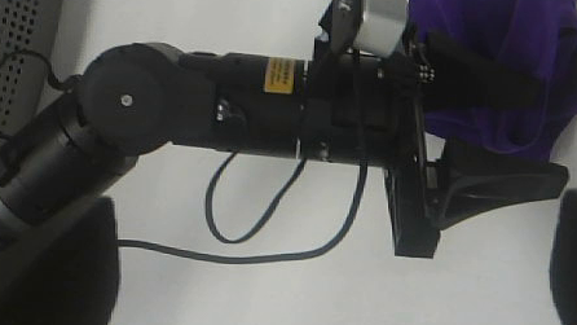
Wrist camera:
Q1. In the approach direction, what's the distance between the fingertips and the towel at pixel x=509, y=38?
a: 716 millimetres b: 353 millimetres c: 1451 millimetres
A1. b

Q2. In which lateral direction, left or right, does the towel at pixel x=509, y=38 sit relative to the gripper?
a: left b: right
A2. b

